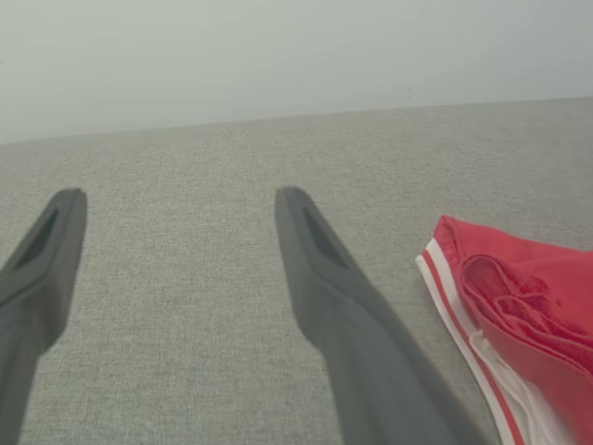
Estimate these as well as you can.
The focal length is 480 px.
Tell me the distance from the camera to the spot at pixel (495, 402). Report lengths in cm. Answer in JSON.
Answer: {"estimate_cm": 23.4}
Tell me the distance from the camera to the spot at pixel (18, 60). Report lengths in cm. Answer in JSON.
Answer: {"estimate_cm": 60.3}
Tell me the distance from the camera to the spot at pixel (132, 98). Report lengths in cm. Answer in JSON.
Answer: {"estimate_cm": 65.9}
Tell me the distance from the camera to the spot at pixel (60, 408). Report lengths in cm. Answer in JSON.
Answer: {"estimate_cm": 22.5}
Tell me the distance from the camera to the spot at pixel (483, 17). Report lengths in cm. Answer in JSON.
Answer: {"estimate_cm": 66.4}
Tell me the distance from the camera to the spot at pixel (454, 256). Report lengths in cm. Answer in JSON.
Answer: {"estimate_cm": 26.8}
